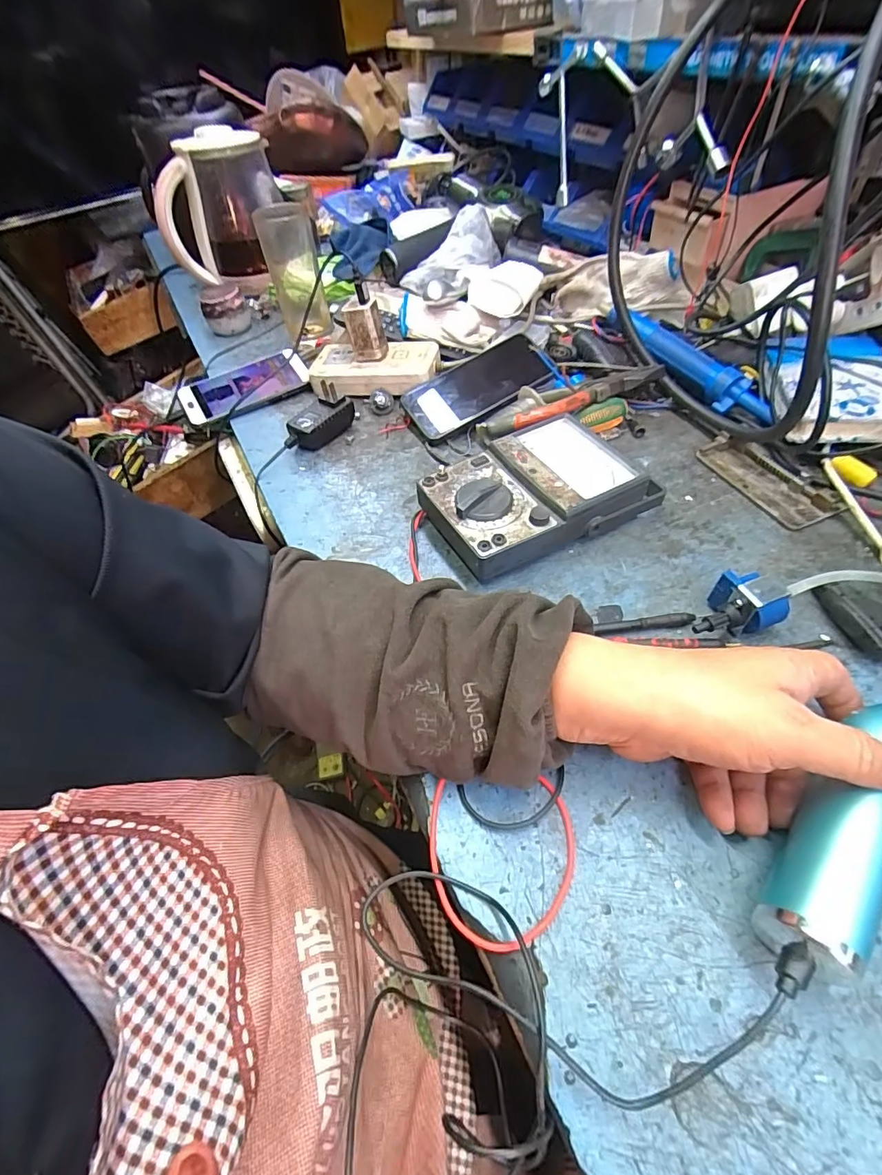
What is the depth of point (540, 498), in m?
0.407
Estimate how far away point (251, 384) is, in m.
0.595
